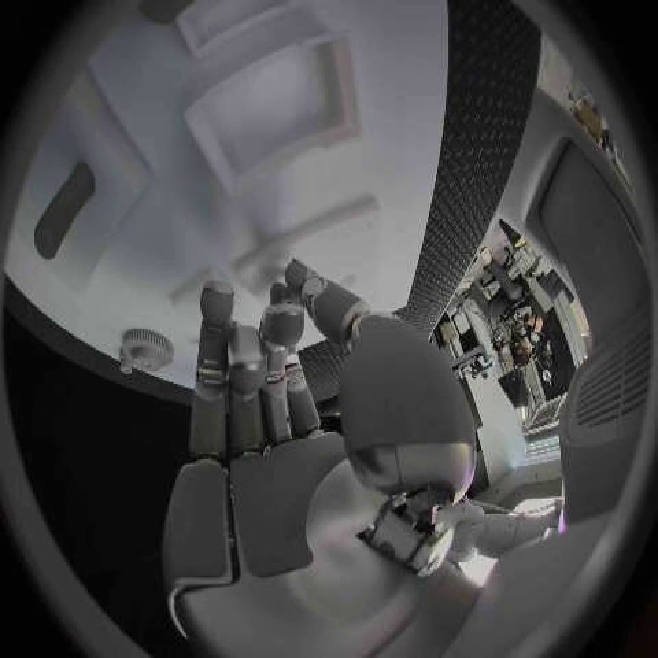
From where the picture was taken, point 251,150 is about 72 mm away.
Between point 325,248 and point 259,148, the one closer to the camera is point 259,148.
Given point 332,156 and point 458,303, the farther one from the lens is point 458,303.
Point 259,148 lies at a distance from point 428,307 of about 312 mm.
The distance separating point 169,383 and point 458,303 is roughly 1522 mm.
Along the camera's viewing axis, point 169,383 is 244 mm out.
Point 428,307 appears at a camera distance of 292 mm.
